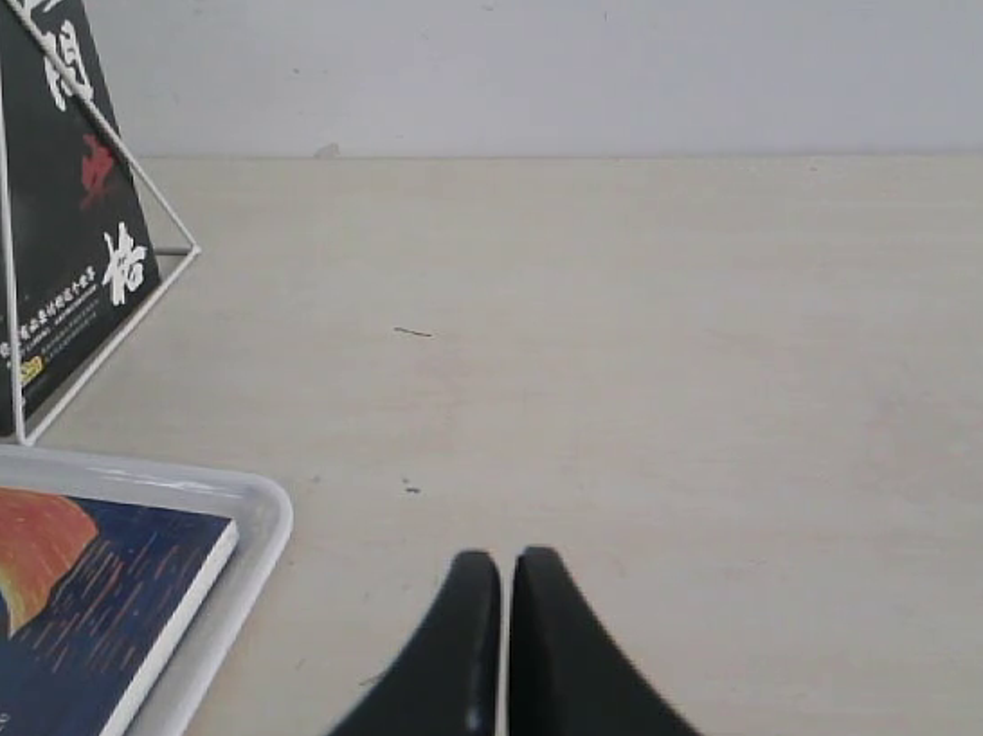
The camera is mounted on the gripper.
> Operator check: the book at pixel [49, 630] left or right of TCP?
left
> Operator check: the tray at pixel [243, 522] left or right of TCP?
left
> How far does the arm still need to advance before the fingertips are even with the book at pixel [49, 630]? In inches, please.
5.7 inches
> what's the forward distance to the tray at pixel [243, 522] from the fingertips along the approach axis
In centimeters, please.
20.5 centimeters
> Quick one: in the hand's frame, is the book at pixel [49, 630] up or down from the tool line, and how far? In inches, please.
4.2 inches down
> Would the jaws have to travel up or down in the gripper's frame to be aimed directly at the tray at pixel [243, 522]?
down
